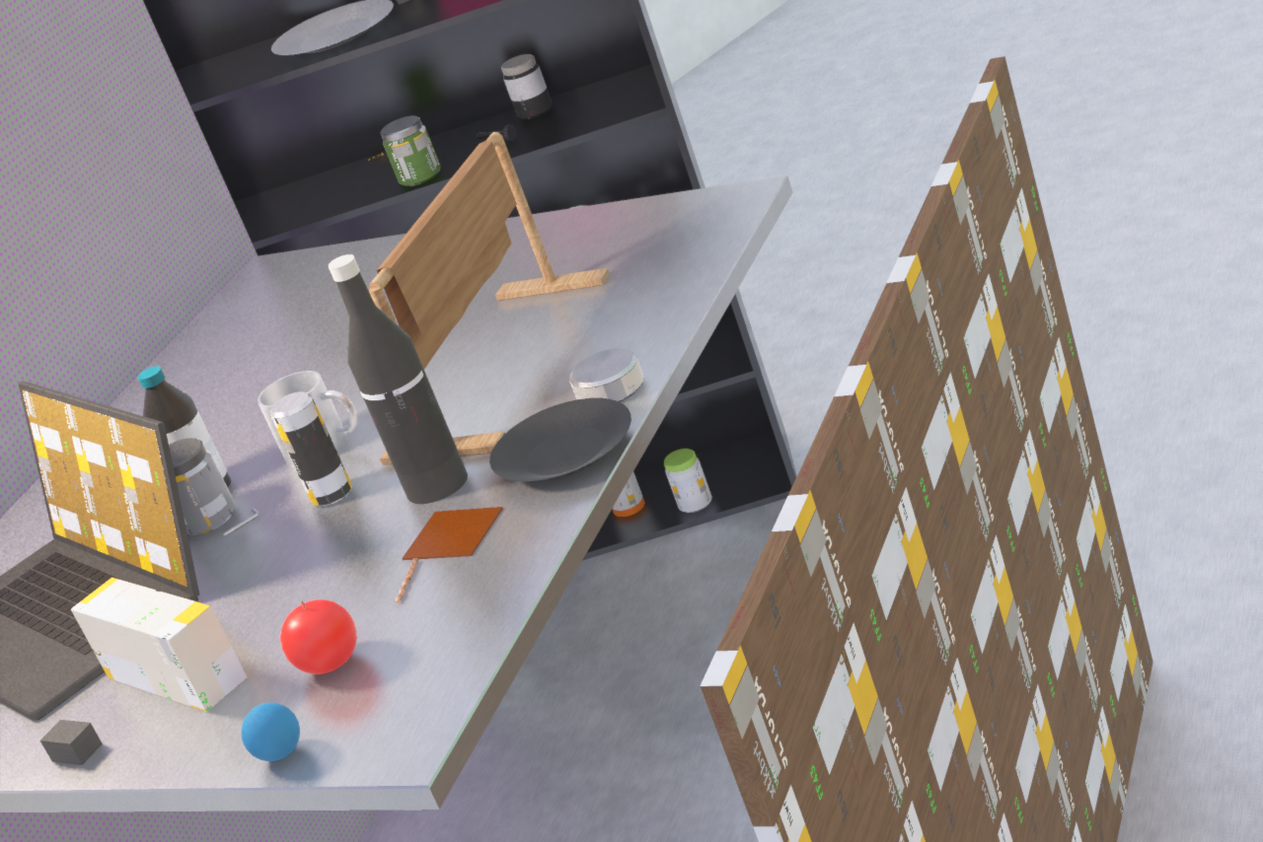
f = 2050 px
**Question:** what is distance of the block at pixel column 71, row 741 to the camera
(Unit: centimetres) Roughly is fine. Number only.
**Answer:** 210

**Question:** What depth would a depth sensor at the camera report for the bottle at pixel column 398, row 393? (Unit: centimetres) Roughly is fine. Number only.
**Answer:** 229

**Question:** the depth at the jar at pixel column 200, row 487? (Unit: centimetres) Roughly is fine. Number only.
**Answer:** 245

